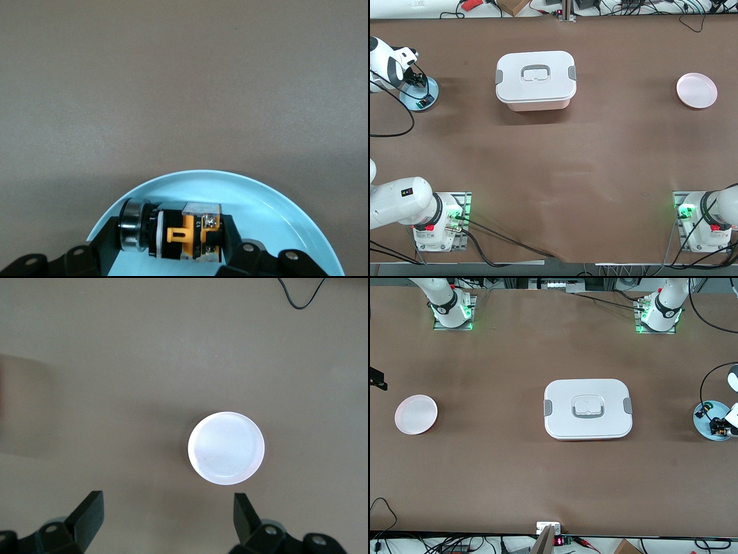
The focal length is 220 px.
<question>How far ahead of the fingertips, along the gripper's axis, is the pink plate at (226, 447)?
1) 81.0 cm
2) 38.6 cm</question>
<answer>2) 38.6 cm</answer>
<question>what's the side-to-side gap from the fingers to the pink plate at (226, 447)
1) left 11.8 cm
2) right 11.8 cm</question>
<answer>2) right 11.8 cm</answer>
